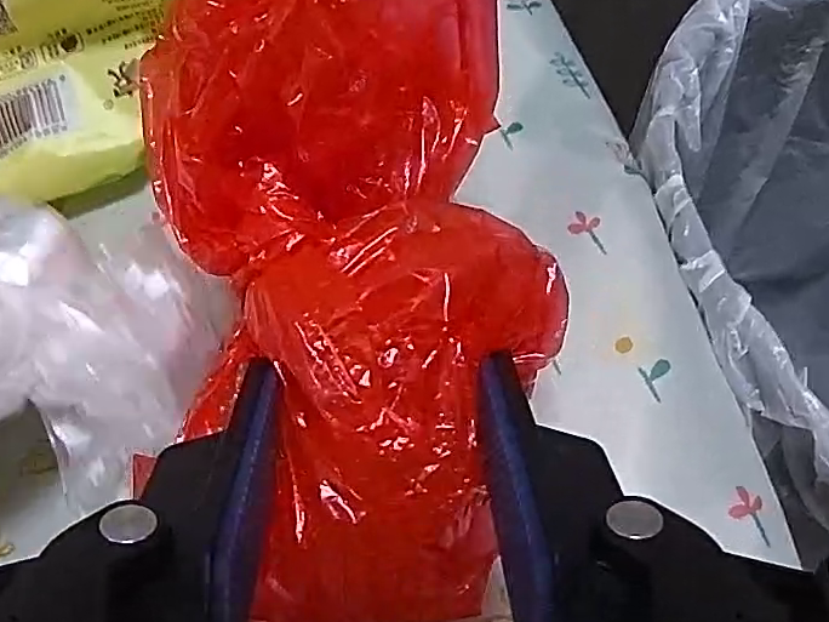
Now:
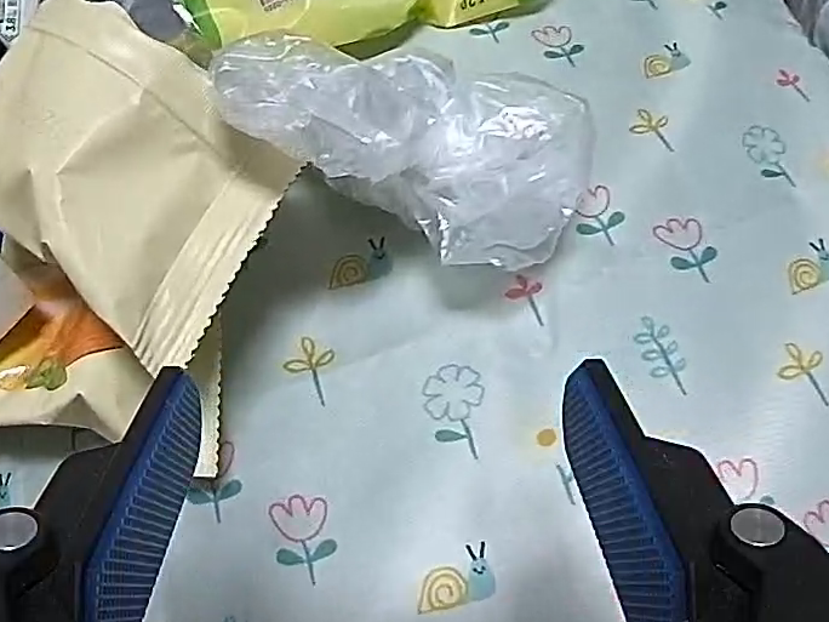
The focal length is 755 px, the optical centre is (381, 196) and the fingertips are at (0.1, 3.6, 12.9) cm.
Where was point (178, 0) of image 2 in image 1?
out of view
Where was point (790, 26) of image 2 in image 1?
[610, 147]
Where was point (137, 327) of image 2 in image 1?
out of view
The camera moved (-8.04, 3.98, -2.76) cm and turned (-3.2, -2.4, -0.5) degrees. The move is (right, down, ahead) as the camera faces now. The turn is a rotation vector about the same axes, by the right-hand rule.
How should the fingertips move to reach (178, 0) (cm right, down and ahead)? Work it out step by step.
Same point in image 1: out of view, so can't triangulate
Depth ~ 26.0 cm
Right of the camera ~ -7.3 cm
Down from the camera ~ -7.1 cm
From the fingertips = (right, down, depth) - fingertips = (-7.3, -7.1, 26.0) - (0.1, 3.6, 12.9) = (-7.4, -10.7, 13.1) cm
Is that point where the fingertips would close? no
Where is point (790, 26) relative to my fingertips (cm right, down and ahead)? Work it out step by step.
Same point in image 1: (610, 147)
Lens distortion: too large to triangulate
Depth ~ 26.5 cm
Right of the camera ~ 16.4 cm
Down from the camera ~ -6.9 cm
From the fingertips = (right, down, depth) - fingertips = (16.4, -6.9, 26.5) - (0.1, 3.6, 12.9) = (16.3, -10.5, 13.6) cm
Is that point where the fingertips would close? no
